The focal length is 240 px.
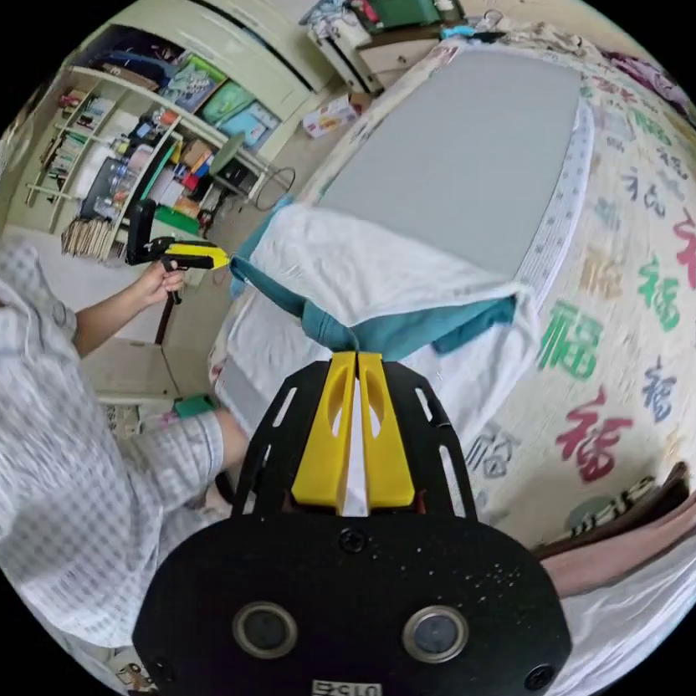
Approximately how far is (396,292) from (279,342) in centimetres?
31.4

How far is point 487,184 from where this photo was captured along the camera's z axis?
40.5cm

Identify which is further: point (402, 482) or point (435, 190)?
point (435, 190)

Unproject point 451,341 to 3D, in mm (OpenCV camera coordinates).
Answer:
(177, -12, 383)

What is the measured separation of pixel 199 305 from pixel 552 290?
2675 millimetres

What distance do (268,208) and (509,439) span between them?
2271 millimetres

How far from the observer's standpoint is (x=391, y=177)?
1.713 ft

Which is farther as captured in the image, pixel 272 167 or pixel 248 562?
pixel 272 167

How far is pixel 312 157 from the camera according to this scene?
68.22 inches

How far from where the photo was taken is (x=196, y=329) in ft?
7.061

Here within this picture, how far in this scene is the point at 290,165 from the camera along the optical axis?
186.5 centimetres

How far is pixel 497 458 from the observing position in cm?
33.6

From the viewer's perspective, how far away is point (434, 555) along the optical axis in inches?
1.50

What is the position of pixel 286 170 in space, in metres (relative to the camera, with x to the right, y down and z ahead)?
(-0.600, -1.703, 1.879)

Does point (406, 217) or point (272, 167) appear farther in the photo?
point (272, 167)

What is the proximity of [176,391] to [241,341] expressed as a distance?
92.44 inches

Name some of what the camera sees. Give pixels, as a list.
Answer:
- shirt (372, 278)

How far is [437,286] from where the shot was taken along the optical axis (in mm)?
404
